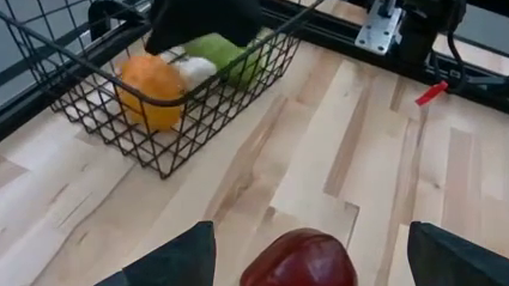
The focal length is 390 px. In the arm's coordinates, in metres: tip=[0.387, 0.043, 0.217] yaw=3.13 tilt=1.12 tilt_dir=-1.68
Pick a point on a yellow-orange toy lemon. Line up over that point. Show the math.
Yellow-orange toy lemon: at (151, 75)
Going straight down, the gripper lands: below the picture
Error right in the picture ≈ -0.116 m
Error up in the picture ≈ 0.287 m
Picture right, in the arm's axes = (cos(yaw), sin(yaw)) = (cos(3.13), sin(3.13)) = (-1.000, 0.012)
Picture up, in the arm's axes = (-sin(yaw), cos(yaw)) = (-0.012, -1.000)
Move = error right · picture right + error up · picture up = -0.116 · (-1.000, 0.012) + 0.287 · (-0.012, -1.000) = (0.113, -0.288) m
Target = tip + move = (0.387, 0.043) + (0.113, -0.288) = (0.500, -0.245) m
Length of the move = √(0.113² + (-0.288)²) = 0.309 m
Lined up to begin with (within 0.02 m)? 0.309 ≥ 0.02, so no
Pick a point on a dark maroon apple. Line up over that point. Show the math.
Dark maroon apple: at (297, 285)
Going straight down, the gripper lands: below the picture
Error right in the picture ≈ 0.032 m
Error up in the picture ≈ 0.066 m
Picture right, in the arm's axes = (cos(yaw), sin(yaw)) = (cos(3.13), sin(3.13)) = (-1.000, 0.012)
Picture up, in the arm's axes = (-sin(yaw), cos(yaw)) = (-0.012, -1.000)
Move = error right · picture right + error up · picture up = 0.032 · (-1.000, 0.012) + 0.066 · (-0.012, -1.000) = (-0.033, -0.066) m
Target = tip + move = (0.387, 0.043) + (-0.033, -0.066) = (0.354, -0.023) m
Length of the move = √((-0.033)² + (-0.066)²) = 0.074 m
Lined up to begin with (within 0.02 m)? 0.074 ≥ 0.02, so no
